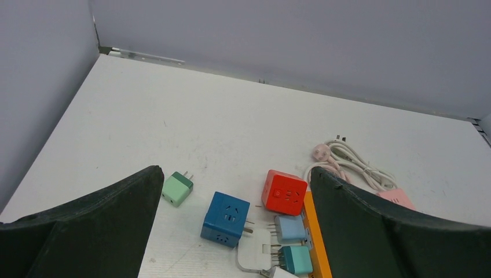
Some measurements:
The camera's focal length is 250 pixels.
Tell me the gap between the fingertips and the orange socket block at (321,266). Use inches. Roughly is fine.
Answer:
From the end effector fingertips to the orange socket block at (321,266) it is 12 inches.
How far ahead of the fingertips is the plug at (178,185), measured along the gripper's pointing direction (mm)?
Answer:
Depth-wise, along the approach, the plug at (178,185) lies in front of the fingers by 129 millimeters.
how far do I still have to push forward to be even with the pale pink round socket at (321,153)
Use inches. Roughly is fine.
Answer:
Projected onto the approach axis, the distance from the fingertips to the pale pink round socket at (321,153) comes to 10 inches.
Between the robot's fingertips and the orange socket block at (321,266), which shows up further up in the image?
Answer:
In the image, the robot's fingertips appear further up.
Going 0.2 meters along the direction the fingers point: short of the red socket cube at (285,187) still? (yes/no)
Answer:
No.
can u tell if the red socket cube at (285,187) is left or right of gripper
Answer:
Relative to the gripper, the red socket cube at (285,187) is on the right.
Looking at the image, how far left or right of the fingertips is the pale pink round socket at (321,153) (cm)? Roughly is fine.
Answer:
Taken left-right from the claw, the pale pink round socket at (321,153) is located 17 centimeters to the right.
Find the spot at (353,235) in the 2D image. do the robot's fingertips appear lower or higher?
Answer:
In the 2D image, the robot's fingertips appear higher than the spot at (353,235).
